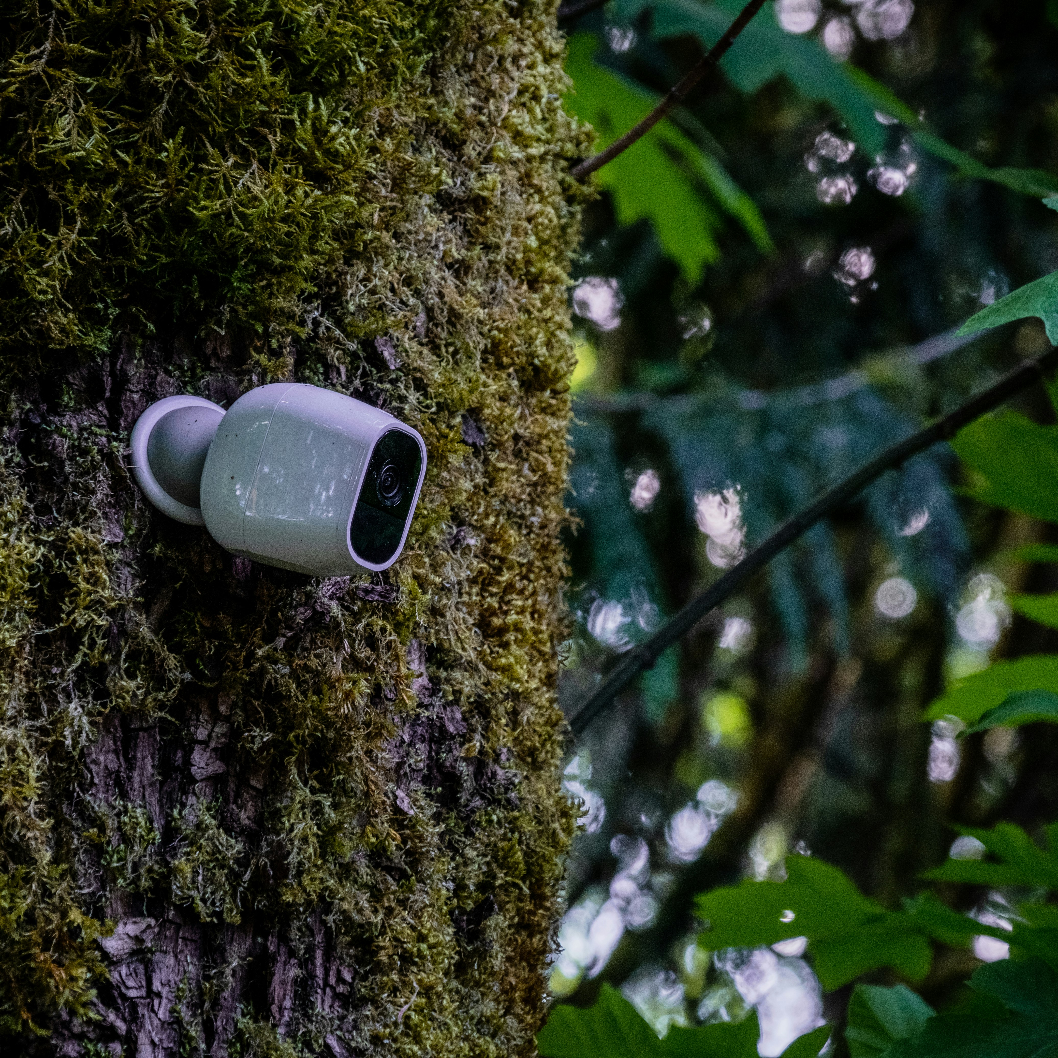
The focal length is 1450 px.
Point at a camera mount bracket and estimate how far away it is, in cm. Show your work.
Pixel: (175, 454)
Opposite edges: (168, 516), (181, 395)
Apparent span = sqrt((181 - 168)^2 + (516 - 395)^2) = 122 px
True span ≈ 4.3 cm
Distance from the camera = focal length * true span / apparent span = 1450 * 4.3 / 122 = 51.1 cm
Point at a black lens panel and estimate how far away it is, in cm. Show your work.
Pixel: (386, 497)
Opposite edges: (368, 562), (401, 432)
Apparent span = sqrt((401 - 368)^2 + (562 - 432)^2) = 134 px
True span ≈ 4.7 cm
Distance from the camera = focal length * true span / apparent span = 1450 * 4.7 / 134 = 50.9 cm
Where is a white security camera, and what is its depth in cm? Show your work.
Pixel: (286, 474)
Opposite edges: (133, 446), (413, 500)
Apparent span = sqrt((413 - 133)^2 + (500 - 446)^2) = 285 px
True span ≈ 9.8 cm
Distance from the camera = focal length * true span / apparent span = 1450 * 9.8 / 285 = 49.9 cm
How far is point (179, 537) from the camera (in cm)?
52.5
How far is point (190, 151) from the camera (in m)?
0.52
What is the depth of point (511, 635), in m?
0.62
